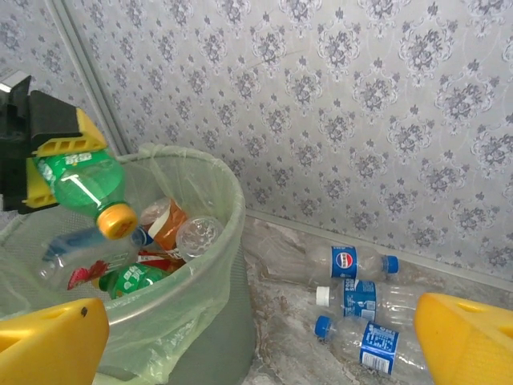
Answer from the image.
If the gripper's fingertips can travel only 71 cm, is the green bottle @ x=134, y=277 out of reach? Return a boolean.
false
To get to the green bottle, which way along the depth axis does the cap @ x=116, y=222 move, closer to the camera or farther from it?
farther
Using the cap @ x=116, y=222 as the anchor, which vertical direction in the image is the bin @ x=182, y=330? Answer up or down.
down
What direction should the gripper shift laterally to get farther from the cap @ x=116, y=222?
right
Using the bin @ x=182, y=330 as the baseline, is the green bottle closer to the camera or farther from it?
farther
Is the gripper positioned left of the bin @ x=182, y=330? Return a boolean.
false
